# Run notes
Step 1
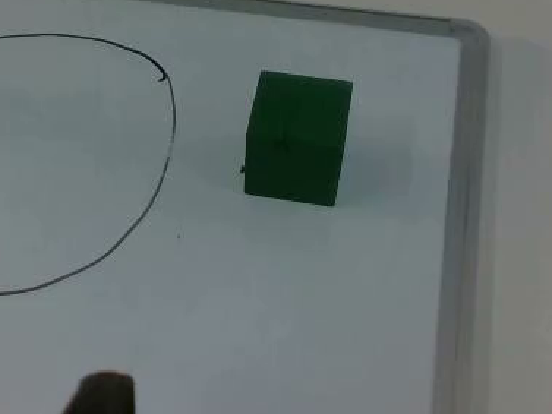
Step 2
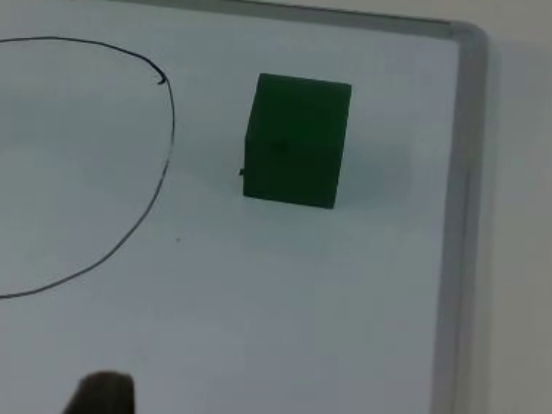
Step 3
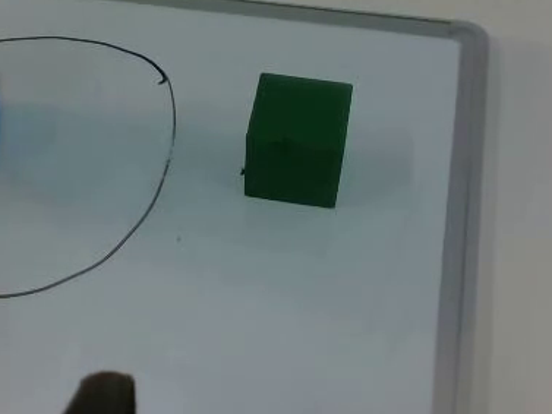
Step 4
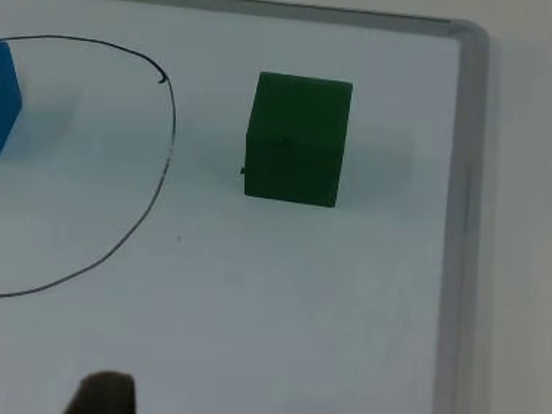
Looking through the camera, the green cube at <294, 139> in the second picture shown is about 44.5cm away.
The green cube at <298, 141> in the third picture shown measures 4.9cm across.
